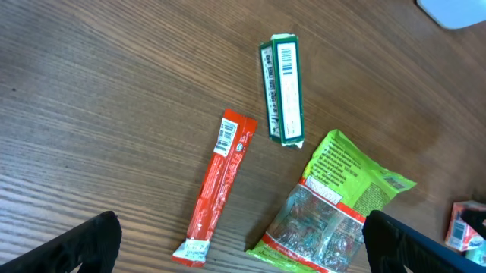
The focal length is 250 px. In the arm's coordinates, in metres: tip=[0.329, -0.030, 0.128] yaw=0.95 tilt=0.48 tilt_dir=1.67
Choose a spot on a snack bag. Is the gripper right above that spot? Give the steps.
Snack bag: pixel (238, 126)
Spot straight below the gripper: (186, 151)
Error right in the picture ≈ 0.049 m
Error up in the picture ≈ 0.023 m
Picture right, in the arm's axes = (cos(yaw), sin(yaw)) = (cos(0.95), sin(0.95)) = (0.582, 0.813)
Picture up, in the arm's axes = (-sin(yaw), cos(yaw)) = (-0.813, 0.582)
Move = error right × picture right + error up × picture up = 0.049 × (0.582, 0.813) + 0.023 × (-0.813, 0.582) = (0.010, 0.053) m
New position = tip + move = (0.329, -0.030) + (0.010, 0.053) = (0.339, 0.023) m
Length of the move = √(0.010² + 0.053²) = 0.054 m
Lined up (within 0.02 m)? 0.054 ≥ 0.02, so no
